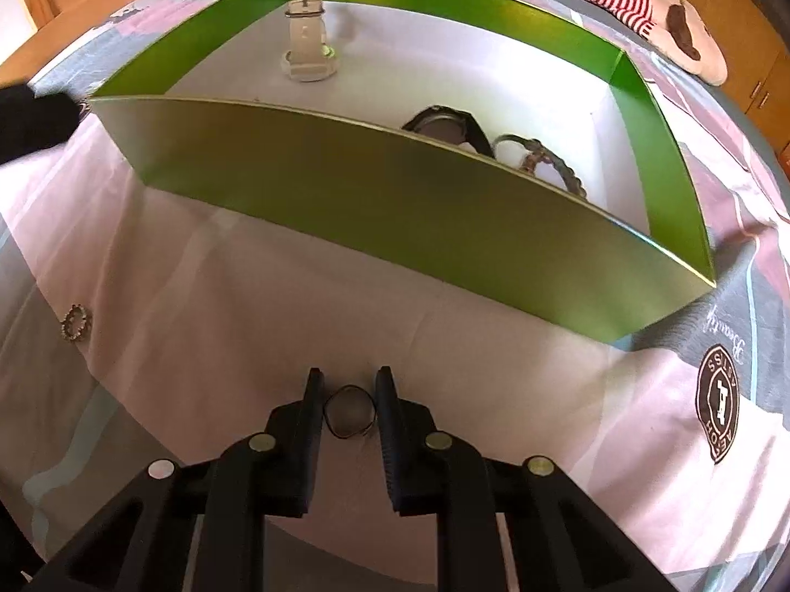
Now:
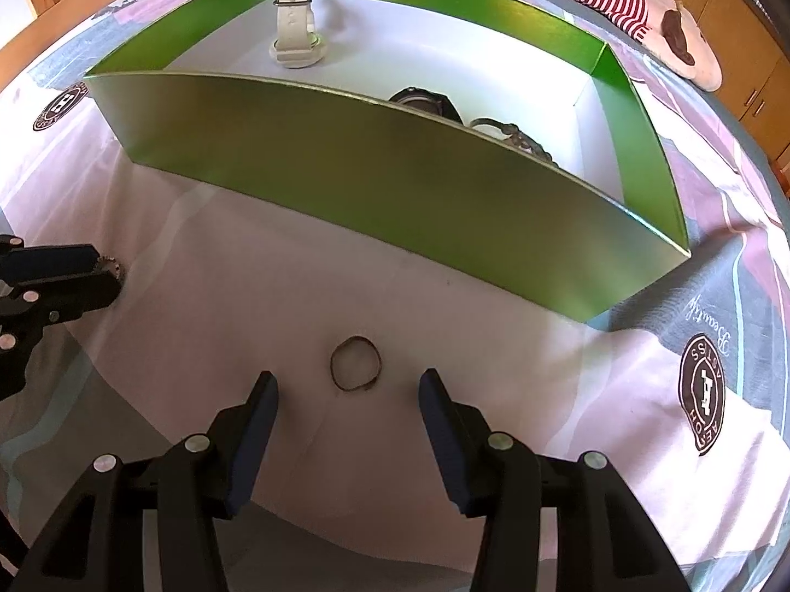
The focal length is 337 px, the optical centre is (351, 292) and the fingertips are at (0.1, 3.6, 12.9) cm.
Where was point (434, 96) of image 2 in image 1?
[457, 114]
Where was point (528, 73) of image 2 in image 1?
[544, 81]
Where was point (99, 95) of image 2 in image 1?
[105, 117]
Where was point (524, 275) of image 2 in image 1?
[550, 301]
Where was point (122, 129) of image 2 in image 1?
[131, 151]
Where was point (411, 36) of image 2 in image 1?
[425, 45]
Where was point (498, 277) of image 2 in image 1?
[528, 304]
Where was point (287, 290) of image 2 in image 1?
[319, 327]
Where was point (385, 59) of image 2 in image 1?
[401, 71]
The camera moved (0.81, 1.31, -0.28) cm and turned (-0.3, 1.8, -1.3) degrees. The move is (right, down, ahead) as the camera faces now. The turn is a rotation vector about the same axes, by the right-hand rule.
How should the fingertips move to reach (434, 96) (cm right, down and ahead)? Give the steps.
In image 1: (457, 114)
Lens distortion: too large to triangulate
Depth ≈ 14.6 cm
Right of the camera ≈ 4.2 cm
Down from the camera ≈ -9.9 cm
Offset = (right, down, depth) - fingertips = (4.2, -9.9, 14.6) - (0.1, 3.6, 12.9) = (4.1, -13.5, 1.7) cm
Would the fingertips close on that exact spot? no
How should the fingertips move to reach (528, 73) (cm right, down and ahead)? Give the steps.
In image 1: (544, 81)
Lens distortion: too large to triangulate
Depth ≈ 19.8 cm
Right of the camera ≈ 14.1 cm
Down from the camera ≈ -17.4 cm
Offset = (right, down, depth) - fingertips = (14.1, -17.4, 19.8) - (0.1, 3.6, 12.9) = (14.0, -21.0, 6.9) cm
Would the fingertips close on that exact spot? no
